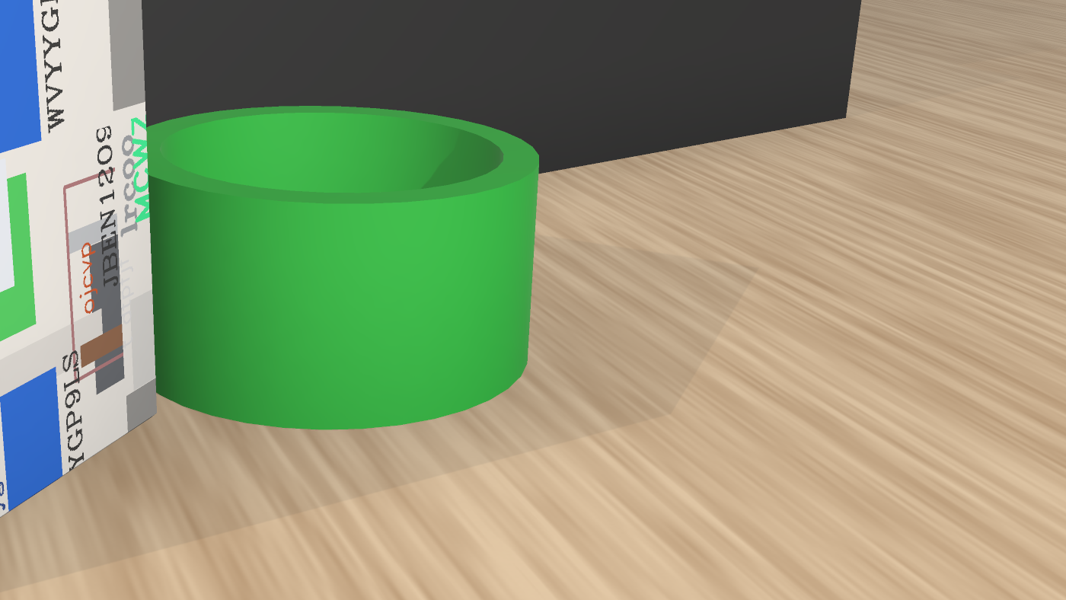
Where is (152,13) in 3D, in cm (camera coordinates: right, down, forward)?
(-10.3, -7.7, 37.2)

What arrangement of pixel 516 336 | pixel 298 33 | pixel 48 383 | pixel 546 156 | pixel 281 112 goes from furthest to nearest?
1. pixel 546 156
2. pixel 298 33
3. pixel 281 112
4. pixel 516 336
5. pixel 48 383

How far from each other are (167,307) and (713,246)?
7.47 inches

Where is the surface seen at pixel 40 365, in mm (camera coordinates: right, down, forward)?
(-87, 12, 244)

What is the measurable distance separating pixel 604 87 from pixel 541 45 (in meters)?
0.038

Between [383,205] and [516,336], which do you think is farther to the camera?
[516,336]

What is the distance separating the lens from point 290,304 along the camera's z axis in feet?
0.896

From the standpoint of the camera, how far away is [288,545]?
0.238 meters

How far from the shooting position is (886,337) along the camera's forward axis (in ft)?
1.159

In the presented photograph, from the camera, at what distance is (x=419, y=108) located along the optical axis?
1.465 ft

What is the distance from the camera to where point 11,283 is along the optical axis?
23.3cm

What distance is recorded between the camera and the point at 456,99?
0.457 metres

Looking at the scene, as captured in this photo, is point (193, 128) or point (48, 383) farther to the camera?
point (193, 128)

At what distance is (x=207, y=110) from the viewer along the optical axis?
39.2 centimetres

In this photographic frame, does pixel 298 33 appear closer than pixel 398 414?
No

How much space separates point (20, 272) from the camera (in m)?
0.235

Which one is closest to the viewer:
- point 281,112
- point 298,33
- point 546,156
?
point 281,112

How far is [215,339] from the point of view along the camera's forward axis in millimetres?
280

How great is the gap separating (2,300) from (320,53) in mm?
199

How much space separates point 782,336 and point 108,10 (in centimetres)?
18.3

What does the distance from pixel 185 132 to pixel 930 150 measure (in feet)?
1.147

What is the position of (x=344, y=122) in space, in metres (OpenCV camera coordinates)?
(-0.047, -0.044, 0.346)

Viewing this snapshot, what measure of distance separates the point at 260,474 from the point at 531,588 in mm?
63
